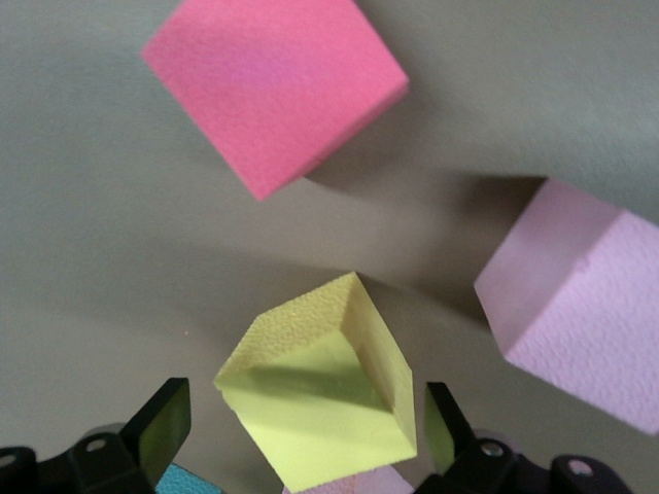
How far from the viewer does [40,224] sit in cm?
21.8

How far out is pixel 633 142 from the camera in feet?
0.539

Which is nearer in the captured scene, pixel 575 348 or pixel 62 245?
pixel 575 348

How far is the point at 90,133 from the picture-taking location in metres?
0.196

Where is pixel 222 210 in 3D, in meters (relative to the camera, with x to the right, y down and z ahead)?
(-0.055, -0.021, 0.200)

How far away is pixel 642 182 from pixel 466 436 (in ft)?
0.446

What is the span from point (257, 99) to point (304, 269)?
3.90 inches

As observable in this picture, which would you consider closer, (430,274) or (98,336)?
(430,274)

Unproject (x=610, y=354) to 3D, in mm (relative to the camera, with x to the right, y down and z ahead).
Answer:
(91, 34, 129)

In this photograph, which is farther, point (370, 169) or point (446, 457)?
point (370, 169)

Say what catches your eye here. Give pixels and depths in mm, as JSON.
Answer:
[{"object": "yellow block", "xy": [324, 396], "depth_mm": 153}]

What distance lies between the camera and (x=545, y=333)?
0.428ft

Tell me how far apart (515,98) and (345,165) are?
77 mm

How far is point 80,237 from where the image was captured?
0.217 metres

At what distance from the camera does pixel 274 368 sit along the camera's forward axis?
15.4 centimetres

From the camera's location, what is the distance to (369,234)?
19.3cm

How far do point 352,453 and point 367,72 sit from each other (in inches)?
5.55

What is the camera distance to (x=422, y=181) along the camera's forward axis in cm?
18.1
